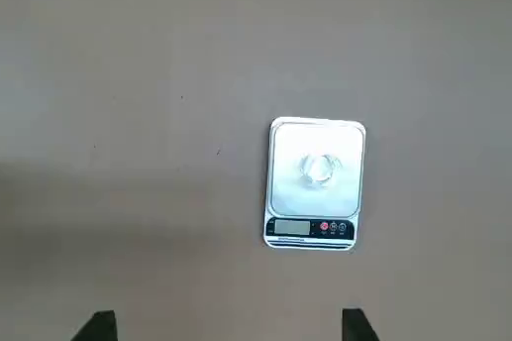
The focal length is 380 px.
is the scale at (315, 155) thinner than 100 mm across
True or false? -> False.
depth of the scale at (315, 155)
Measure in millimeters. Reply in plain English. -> The estimated depth of the scale at (315, 155) from the camera is 573 mm.
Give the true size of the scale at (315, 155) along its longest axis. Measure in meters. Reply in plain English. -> Based on the photo, the length of the scale at (315, 155) is estimated at 0.201 m.
